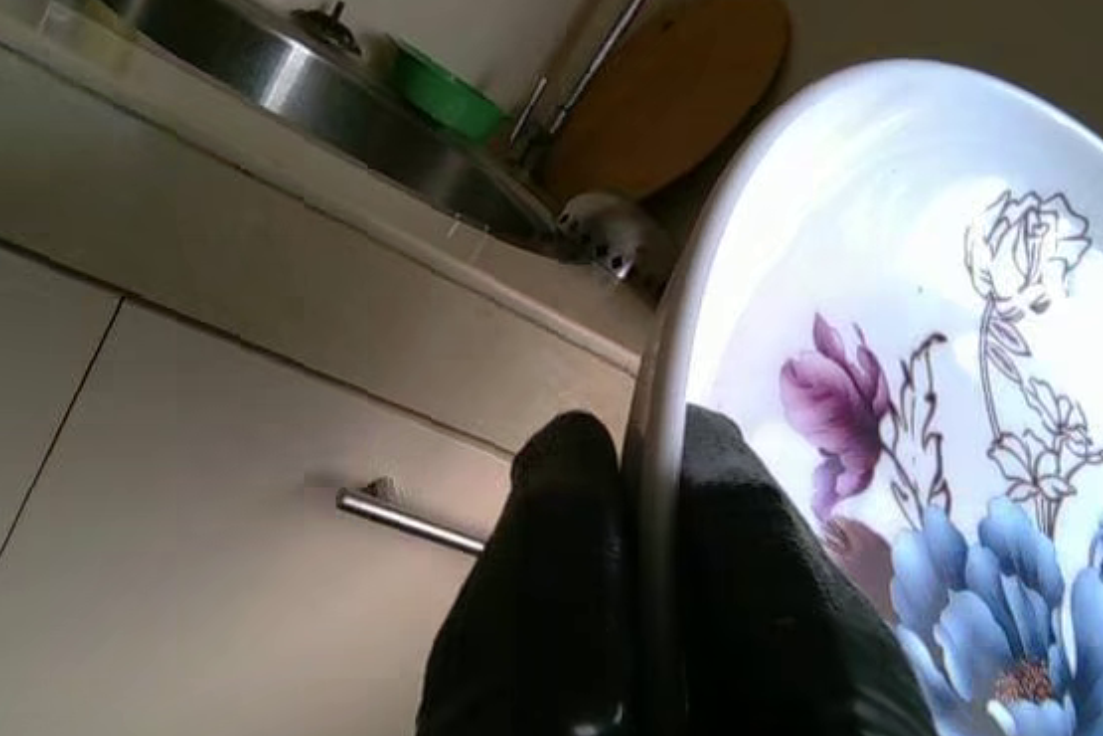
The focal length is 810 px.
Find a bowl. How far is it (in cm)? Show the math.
Position in the image: (432, 88)
Endpoints: (393, 62), (493, 130)
Size in the image = √((493 - 393)² + (130 - 62)²) = 121 px
Real size ≈ 12.2 cm
Depth = focal length × real size / size in the image = 810 × 12.2 / 121 = 81.7 cm
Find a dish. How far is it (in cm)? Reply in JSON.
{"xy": [962, 402], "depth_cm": 15.2}
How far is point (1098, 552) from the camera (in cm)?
15.6
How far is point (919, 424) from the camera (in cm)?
14.4
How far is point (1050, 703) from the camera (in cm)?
13.4
